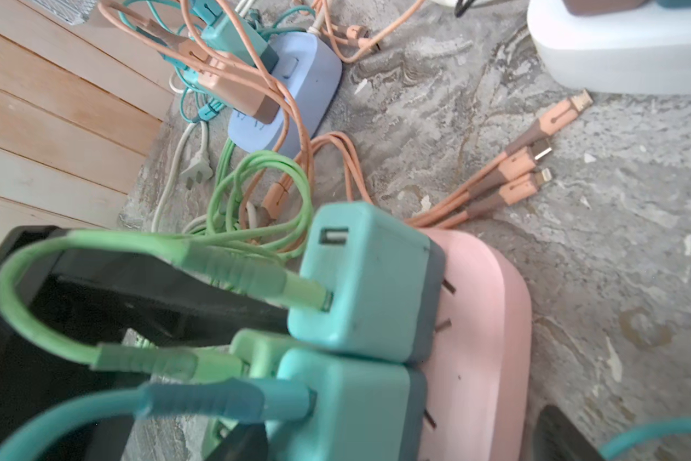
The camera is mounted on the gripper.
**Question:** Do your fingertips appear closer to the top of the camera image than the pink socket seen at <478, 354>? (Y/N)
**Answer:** N

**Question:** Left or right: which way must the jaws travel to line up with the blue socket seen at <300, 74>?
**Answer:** left

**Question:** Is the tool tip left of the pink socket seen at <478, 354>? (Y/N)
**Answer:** Y

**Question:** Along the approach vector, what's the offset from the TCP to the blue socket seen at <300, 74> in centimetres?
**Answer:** 22.0cm

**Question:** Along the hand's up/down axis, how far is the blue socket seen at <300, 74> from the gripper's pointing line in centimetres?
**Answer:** 5.5cm up

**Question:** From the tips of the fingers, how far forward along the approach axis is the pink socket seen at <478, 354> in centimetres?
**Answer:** 2.4cm

